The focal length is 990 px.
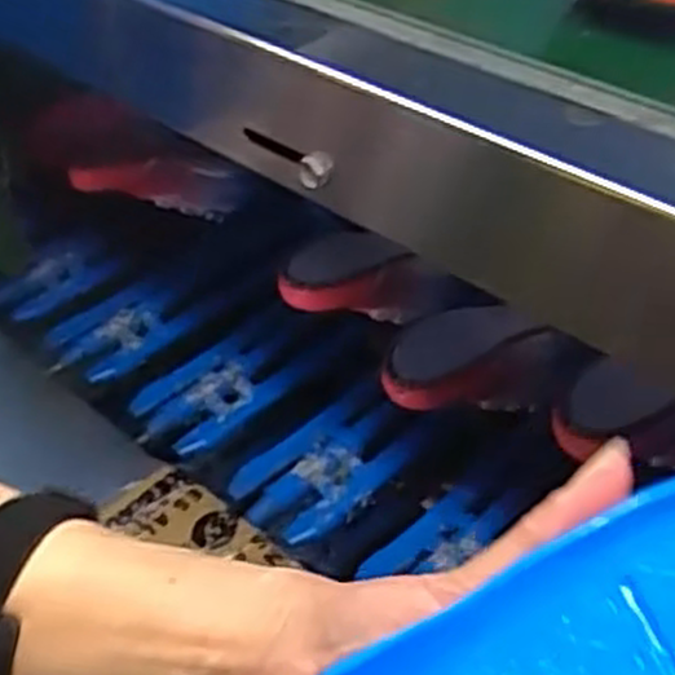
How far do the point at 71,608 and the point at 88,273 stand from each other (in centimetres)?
78.0

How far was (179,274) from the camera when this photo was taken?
106.8cm

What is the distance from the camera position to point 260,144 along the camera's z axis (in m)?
0.490

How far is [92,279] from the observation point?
1.060 meters

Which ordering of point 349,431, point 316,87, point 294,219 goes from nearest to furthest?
point 316,87
point 349,431
point 294,219

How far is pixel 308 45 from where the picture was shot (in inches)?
17.07

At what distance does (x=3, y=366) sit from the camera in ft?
2.973

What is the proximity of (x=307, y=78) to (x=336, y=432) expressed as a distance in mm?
433

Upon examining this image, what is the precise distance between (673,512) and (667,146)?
0.160 m

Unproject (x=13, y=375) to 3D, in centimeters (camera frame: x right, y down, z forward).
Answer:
(-28.3, 3.4, 90.2)

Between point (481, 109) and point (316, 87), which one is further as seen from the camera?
point (316, 87)

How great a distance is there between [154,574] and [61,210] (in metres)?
0.751

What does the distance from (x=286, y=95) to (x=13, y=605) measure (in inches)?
9.66

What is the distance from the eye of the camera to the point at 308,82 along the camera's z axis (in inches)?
16.93

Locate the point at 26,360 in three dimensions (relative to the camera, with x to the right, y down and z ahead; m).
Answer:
(-0.274, 0.021, 0.909)

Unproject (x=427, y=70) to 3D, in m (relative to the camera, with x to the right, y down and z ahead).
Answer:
(0.037, -0.107, 0.399)

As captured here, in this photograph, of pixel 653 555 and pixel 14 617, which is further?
pixel 14 617

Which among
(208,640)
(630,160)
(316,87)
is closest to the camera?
(208,640)

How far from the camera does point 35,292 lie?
1.047 metres

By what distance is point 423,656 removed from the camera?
0.816 ft

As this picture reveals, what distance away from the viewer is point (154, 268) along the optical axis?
1.064m

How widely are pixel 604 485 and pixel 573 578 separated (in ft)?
0.083

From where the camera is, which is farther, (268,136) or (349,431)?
(349,431)
